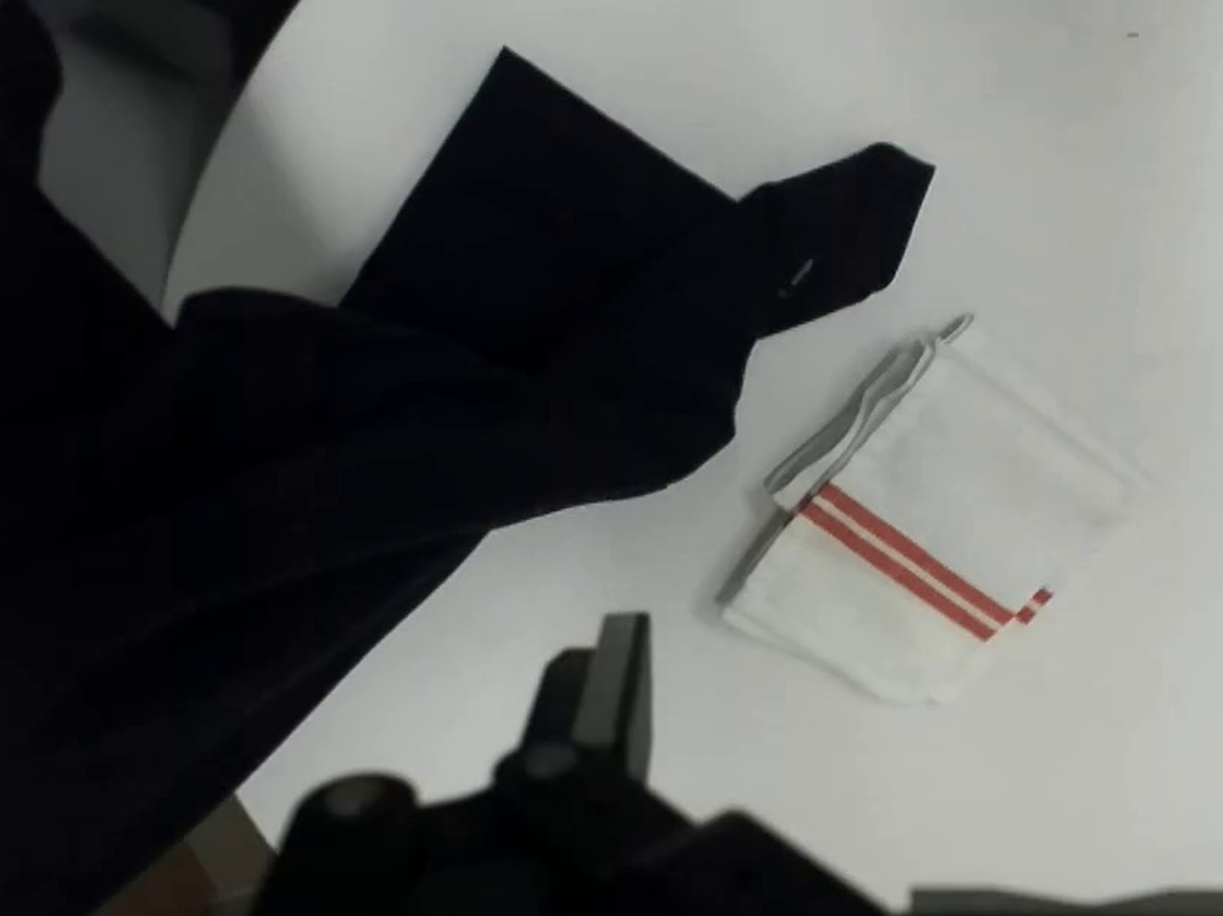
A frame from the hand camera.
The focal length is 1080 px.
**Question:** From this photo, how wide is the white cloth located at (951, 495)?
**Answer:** 18.5cm

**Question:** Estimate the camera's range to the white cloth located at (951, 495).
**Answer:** 55.2cm

